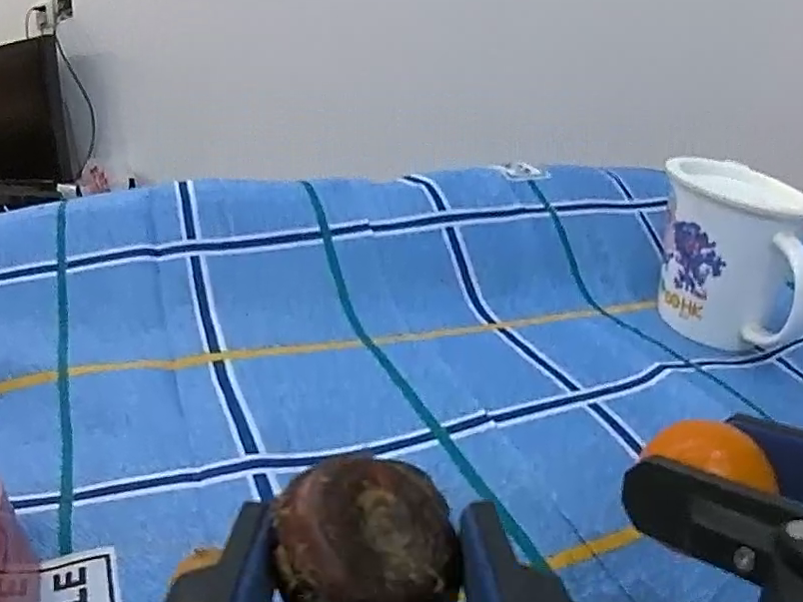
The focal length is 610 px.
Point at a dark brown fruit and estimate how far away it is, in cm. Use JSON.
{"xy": [366, 554], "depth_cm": 10.3}
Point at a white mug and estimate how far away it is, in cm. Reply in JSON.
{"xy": [732, 243], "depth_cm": 28.5}
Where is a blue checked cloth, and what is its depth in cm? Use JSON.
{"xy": [149, 355], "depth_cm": 28.8}
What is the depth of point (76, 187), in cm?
139.1
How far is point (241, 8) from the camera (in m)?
1.233
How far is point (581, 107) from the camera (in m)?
1.097
